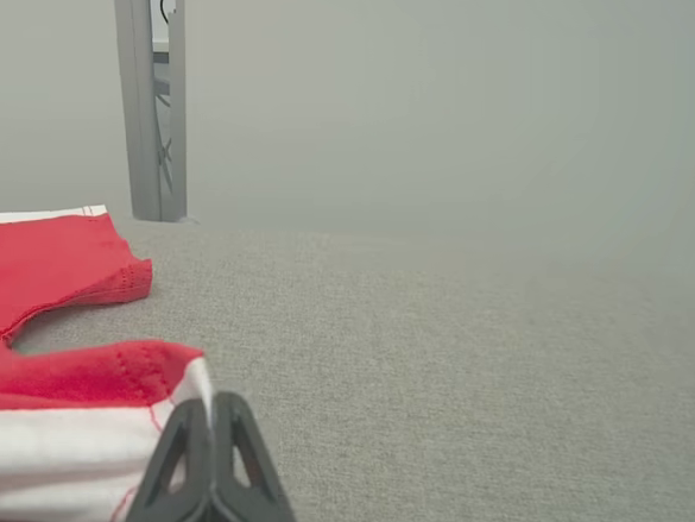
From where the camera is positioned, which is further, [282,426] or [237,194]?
[237,194]

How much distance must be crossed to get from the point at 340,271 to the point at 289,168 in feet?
1.164

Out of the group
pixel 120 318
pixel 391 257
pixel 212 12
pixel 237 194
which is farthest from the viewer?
pixel 237 194

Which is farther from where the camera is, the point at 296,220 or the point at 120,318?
the point at 296,220

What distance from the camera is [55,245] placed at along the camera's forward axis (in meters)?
0.324

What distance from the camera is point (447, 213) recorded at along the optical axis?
74.4 centimetres

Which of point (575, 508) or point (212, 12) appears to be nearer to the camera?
point (575, 508)

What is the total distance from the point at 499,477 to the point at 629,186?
57.6 cm

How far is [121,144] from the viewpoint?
2.228ft

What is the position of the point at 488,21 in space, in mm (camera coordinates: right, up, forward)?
(128, 226, 656)

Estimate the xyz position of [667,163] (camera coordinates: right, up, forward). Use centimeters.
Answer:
(32.6, 9.6, 72.9)

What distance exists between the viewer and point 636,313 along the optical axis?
390 millimetres

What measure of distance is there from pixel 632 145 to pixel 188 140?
474 mm

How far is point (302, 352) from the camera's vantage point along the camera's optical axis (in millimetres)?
288

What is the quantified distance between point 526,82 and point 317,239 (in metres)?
0.356

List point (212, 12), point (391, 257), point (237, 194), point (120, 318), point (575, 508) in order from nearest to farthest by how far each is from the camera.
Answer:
point (575, 508), point (120, 318), point (391, 257), point (212, 12), point (237, 194)

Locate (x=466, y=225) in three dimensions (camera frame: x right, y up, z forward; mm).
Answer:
(132, 38, 751)

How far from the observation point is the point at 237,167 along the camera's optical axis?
0.707 m

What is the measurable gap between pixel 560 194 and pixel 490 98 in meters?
0.139

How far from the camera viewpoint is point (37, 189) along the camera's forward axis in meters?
0.692

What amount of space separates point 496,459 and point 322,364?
8.5 cm

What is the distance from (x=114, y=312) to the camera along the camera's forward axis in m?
0.290

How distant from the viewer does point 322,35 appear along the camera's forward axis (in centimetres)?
65.1
